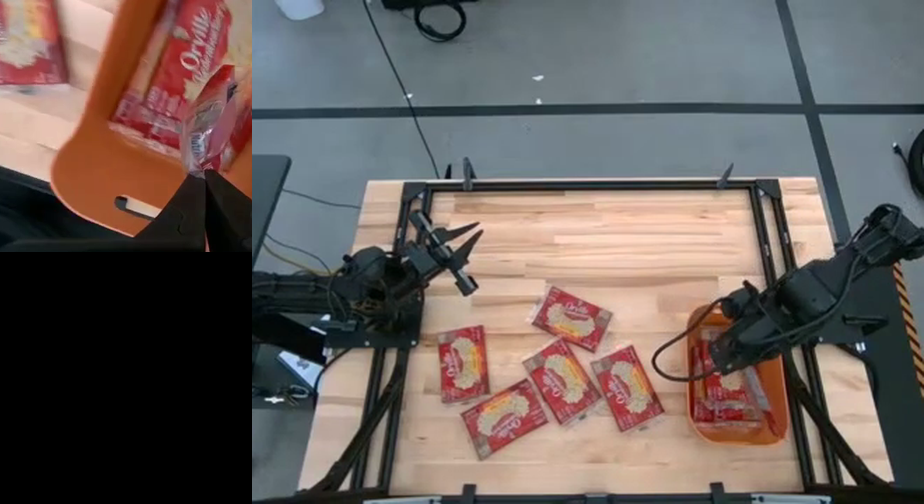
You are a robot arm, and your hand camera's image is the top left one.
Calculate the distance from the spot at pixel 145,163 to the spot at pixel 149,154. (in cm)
1.5 centimetres.
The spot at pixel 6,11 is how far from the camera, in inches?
12.6 inches.
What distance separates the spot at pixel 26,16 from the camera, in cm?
31.5 centimetres.
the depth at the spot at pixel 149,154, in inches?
13.6 inches.
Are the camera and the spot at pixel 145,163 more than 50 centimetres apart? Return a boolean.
False
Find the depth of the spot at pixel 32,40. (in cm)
32.6 centimetres.
